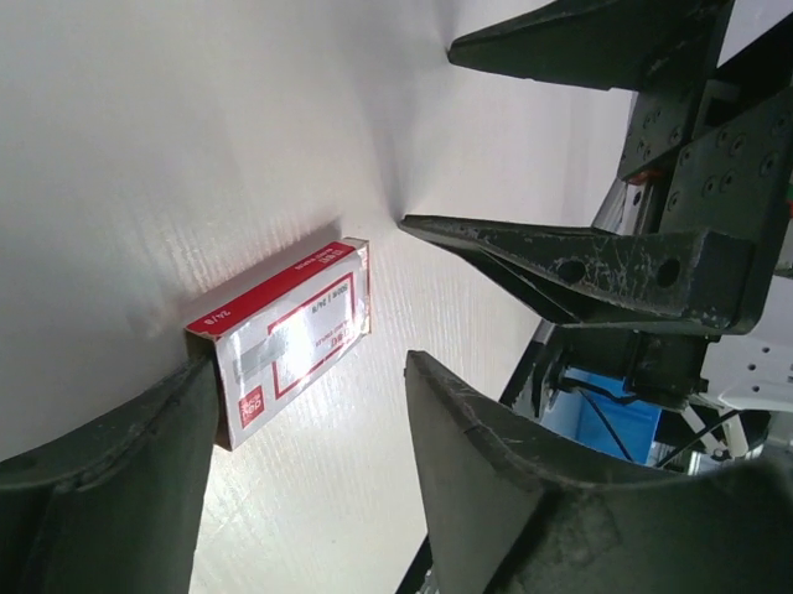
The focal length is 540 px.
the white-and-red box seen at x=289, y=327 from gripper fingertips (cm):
2
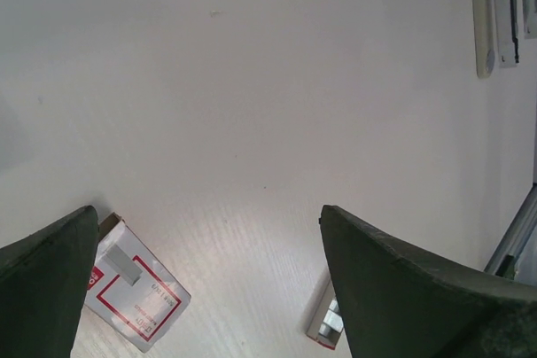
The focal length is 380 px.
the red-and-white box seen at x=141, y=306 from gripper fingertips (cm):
8
